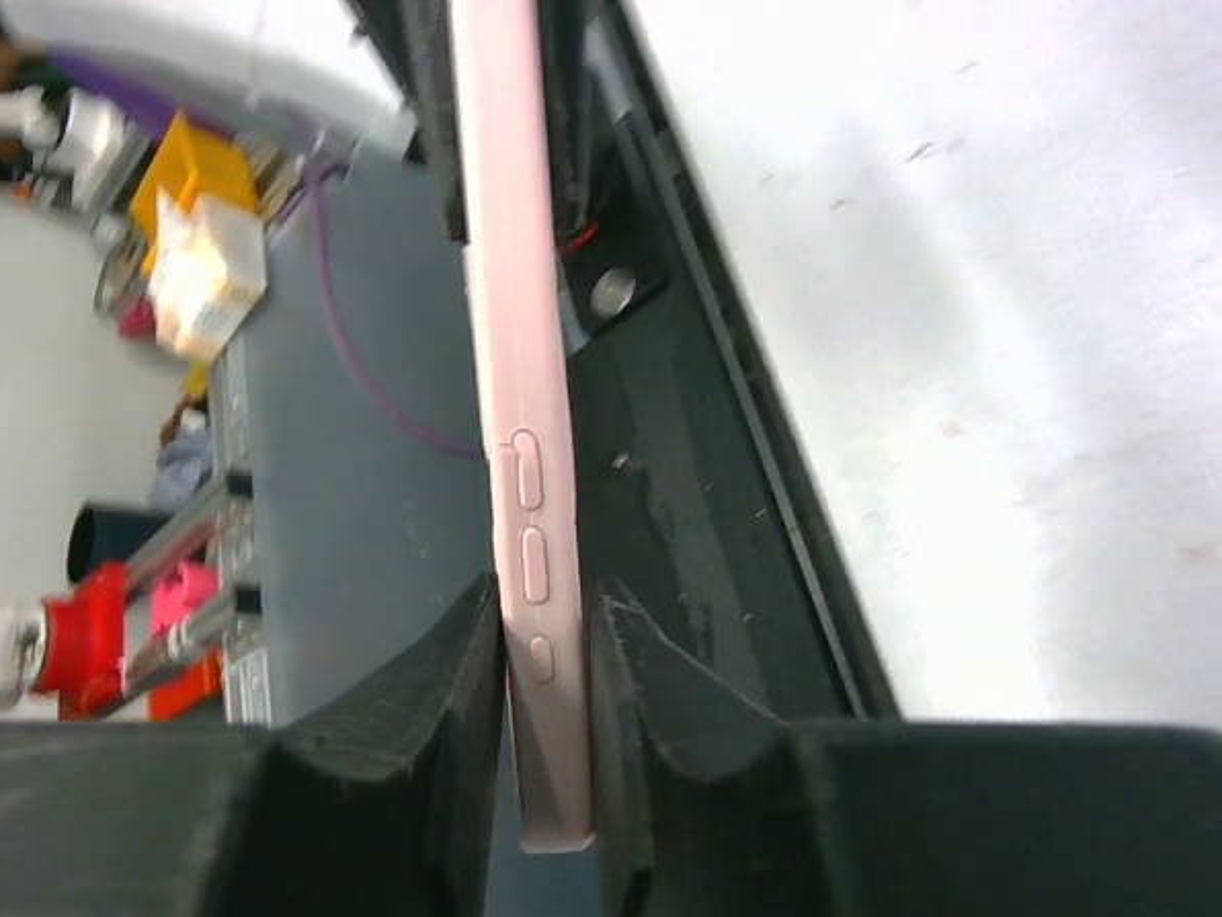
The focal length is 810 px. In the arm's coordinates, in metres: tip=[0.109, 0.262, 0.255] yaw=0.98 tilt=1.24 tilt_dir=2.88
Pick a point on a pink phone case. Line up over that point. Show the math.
Pink phone case: at (495, 31)
Spot straight below the gripper: (973, 647)
Error right in the image ≈ 0.028 m (as if seen from straight overhead; perspective puts the point's pixel left of the landing spot)
Error up in the image ≈ 0.077 m
Image right, in the arm's axes = (cos(yaw), sin(yaw)) = (cos(0.98), sin(0.98)) = (0.557, 0.830)
Image up, in the arm's axes = (-sin(yaw), cos(yaw)) = (-0.830, 0.557)
Move = error right × image right + error up × image up = 0.028 × (0.557, 0.830) + 0.077 × (-0.830, 0.557) = (-0.048, 0.066) m
New position = tip + move = (0.109, 0.262) + (-0.048, 0.066) = (0.061, 0.328) m
Length of the move = √((-0.048)² + 0.066²) = 0.082 m
Lined up before the move (within 0.02 m)? 0.082 ≥ 0.02, so no
